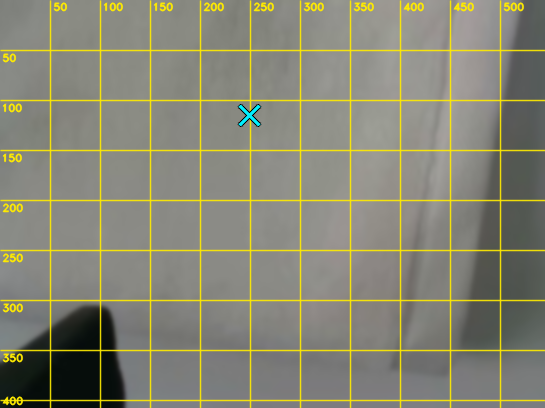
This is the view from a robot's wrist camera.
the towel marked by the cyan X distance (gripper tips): 105 millimetres
